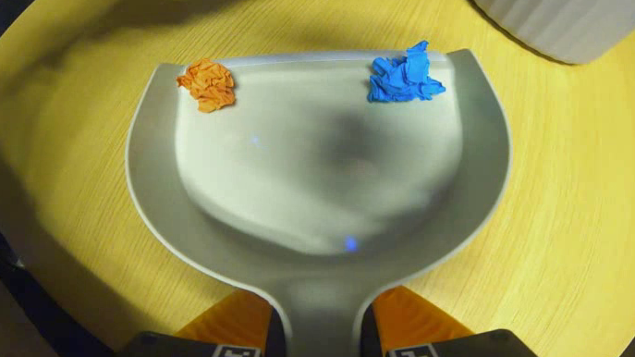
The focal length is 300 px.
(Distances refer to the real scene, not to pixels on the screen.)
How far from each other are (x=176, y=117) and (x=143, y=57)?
0.14 m

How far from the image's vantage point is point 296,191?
0.17m

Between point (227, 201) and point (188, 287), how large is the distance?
91 mm

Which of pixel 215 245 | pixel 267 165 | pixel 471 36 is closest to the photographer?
pixel 215 245

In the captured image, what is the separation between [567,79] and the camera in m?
0.20

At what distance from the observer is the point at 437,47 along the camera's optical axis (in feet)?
0.73

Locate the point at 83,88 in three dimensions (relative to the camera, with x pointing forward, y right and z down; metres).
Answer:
(0.240, -0.266, -0.104)

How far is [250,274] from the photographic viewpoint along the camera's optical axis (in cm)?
13.4

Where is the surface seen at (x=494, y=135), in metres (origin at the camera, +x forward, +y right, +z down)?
(0.138, 0.097, -0.024)

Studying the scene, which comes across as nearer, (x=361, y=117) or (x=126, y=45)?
(x=361, y=117)

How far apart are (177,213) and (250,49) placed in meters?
0.17

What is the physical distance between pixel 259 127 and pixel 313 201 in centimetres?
6.3

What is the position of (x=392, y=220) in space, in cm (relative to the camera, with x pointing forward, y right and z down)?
(16.2, 4.2, 2.8)

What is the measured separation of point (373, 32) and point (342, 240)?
19.9 centimetres

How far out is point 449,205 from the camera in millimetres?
151

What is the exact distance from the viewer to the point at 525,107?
0.20 m

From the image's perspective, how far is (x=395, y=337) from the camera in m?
0.09

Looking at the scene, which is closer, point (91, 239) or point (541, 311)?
point (541, 311)

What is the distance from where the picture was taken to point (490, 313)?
172mm

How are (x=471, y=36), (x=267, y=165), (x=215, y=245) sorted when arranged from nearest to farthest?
(x=215, y=245), (x=267, y=165), (x=471, y=36)

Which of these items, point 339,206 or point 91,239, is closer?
point 339,206

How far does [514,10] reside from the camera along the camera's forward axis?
6.78 inches

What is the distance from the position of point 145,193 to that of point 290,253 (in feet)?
0.28
